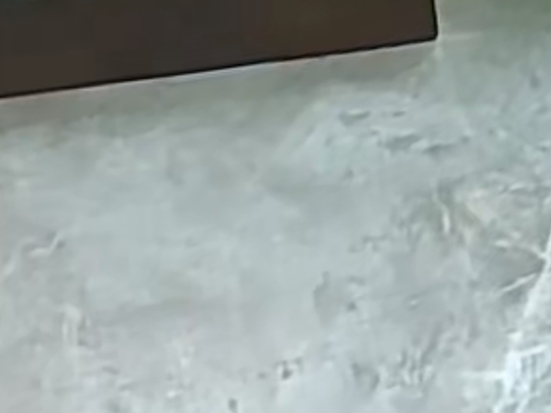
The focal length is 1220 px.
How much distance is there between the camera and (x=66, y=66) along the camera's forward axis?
1.400 feet

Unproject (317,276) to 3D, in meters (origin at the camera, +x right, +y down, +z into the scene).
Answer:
(0.013, 0.022, 0.381)

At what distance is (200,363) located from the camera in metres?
0.364

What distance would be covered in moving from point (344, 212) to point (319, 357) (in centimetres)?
5.2

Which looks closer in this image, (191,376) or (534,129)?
(191,376)

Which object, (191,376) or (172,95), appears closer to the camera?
(191,376)

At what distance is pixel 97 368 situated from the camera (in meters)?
0.364

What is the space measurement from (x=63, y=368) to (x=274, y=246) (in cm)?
7.6

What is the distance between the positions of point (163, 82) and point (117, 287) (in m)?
0.083

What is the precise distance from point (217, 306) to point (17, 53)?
0.122 m

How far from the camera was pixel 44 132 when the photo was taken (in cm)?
41.0

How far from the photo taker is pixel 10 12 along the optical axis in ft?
1.382

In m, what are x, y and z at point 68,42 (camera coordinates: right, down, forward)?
(-0.073, -0.058, 0.426)

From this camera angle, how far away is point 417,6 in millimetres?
431

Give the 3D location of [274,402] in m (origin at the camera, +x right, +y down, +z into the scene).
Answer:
(0.000, 0.057, 0.358)

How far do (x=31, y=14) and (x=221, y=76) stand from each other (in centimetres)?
7.1

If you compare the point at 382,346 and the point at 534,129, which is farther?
the point at 534,129

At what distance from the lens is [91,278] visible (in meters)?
0.381

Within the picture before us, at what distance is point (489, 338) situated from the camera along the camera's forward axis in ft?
1.216

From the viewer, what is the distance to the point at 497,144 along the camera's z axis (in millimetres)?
409

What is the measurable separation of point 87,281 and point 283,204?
68mm
